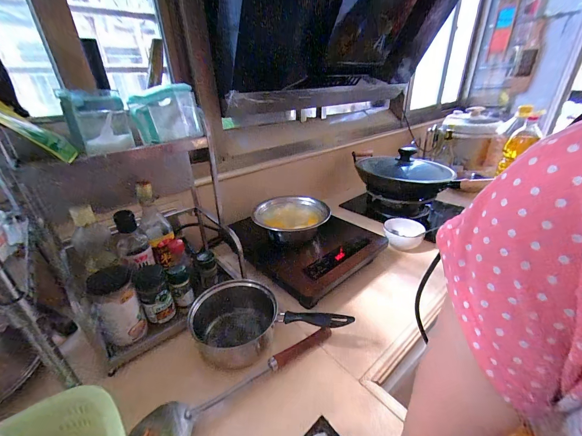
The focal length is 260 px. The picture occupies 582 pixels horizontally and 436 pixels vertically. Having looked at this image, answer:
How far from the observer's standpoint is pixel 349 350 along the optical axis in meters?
0.496

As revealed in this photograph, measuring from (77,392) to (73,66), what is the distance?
22.51 inches

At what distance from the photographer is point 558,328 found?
14.5 cm

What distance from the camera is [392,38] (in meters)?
0.866

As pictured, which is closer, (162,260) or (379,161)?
(162,260)

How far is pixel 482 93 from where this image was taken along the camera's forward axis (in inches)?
75.29

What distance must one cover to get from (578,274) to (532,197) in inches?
1.69

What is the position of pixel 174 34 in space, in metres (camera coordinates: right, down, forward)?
(-0.310, -0.489, 0.700)

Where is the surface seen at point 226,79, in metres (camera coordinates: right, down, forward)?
(-0.194, -0.420, 0.793)

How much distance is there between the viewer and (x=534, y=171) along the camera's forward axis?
14.5cm

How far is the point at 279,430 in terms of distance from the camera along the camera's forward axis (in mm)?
386

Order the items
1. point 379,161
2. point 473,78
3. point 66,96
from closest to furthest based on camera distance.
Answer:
1. point 66,96
2. point 379,161
3. point 473,78

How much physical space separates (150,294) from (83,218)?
7.32 inches

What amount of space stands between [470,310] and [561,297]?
5.1cm

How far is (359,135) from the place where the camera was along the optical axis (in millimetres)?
1203

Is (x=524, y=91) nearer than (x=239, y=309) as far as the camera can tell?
No

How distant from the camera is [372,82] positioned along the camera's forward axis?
3.338 feet

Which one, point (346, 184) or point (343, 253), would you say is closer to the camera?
point (343, 253)

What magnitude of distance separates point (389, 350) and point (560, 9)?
200.1cm

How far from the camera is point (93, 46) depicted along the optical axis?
45.1cm

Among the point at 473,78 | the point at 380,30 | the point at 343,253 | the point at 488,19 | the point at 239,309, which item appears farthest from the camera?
the point at 473,78

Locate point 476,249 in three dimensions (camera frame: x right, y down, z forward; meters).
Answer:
(0.122, 0.021, 0.173)

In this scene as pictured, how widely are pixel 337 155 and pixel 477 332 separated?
974 millimetres
